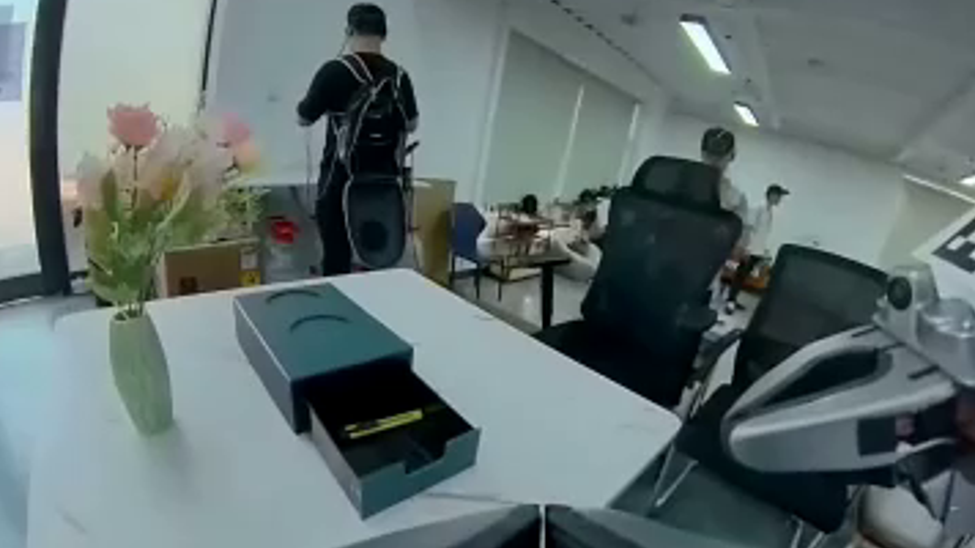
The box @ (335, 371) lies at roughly 41 centimetres from the camera.
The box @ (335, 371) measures 16 centimetres across.
